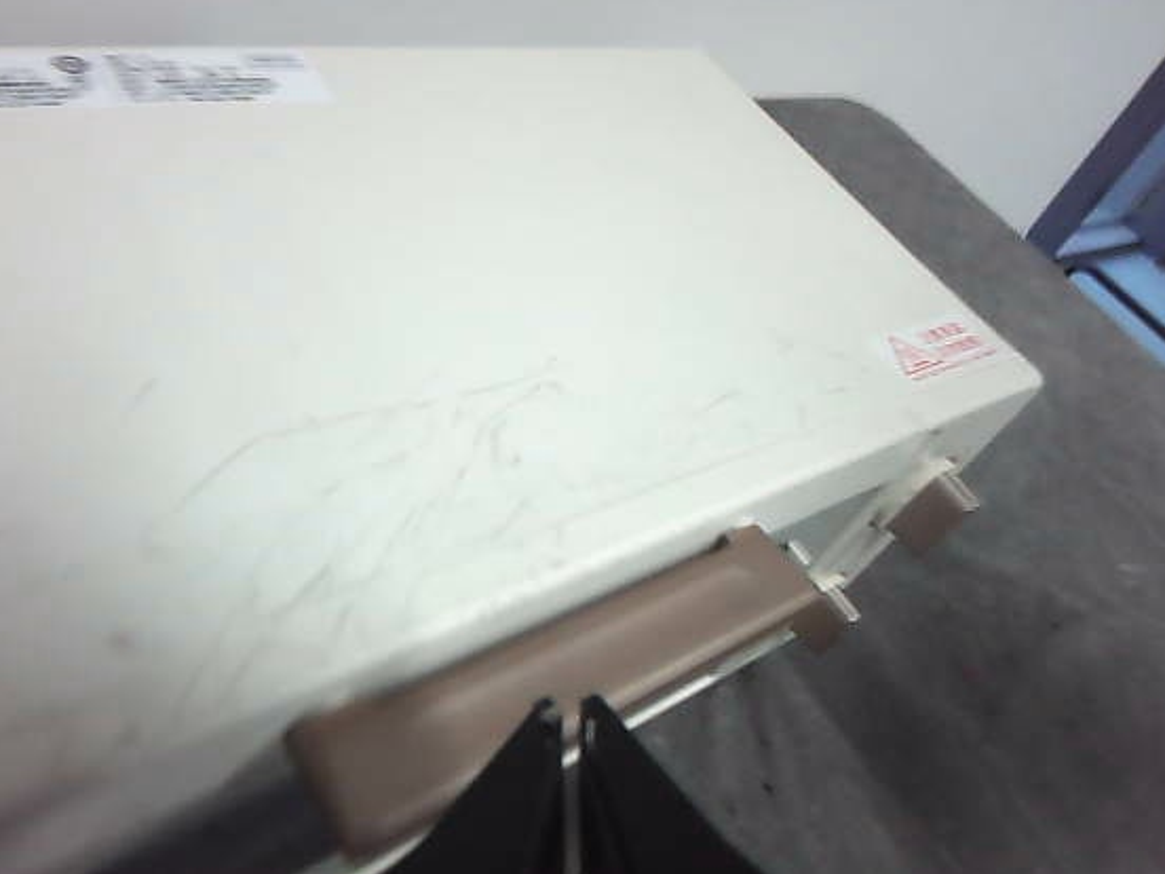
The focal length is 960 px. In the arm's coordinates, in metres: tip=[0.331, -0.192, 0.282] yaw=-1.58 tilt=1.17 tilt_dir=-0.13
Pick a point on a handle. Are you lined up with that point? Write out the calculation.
Handle: pixel (558, 674)
Spot straight below the gripper: (493, 848)
Offset right in the image ≈ 0.014 m
Offset up in the image ≈ 0.045 m
Image right, in the arm's axes = (cos(yaw), sin(yaw)) = (cos(-1.58), sin(-1.58)) = (-0.009, -1.000)
Image up, in the arm's axes = (-sin(yaw), cos(yaw)) = (1.000, -0.009)
Move = offset right × image right + offset up × image up = 0.014 × (-0.009, -1.000) + 0.045 × (1.000, -0.009) = (0.045, -0.014) m
Goal = tip + move = (0.331, -0.192) + (0.045, -0.014) = (0.376, -0.206) m
Distance to move = √(0.045² + (-0.014)²) = 0.047 m
Lined up (within 0.02 m)? 0.047 ≥ 0.02, so no
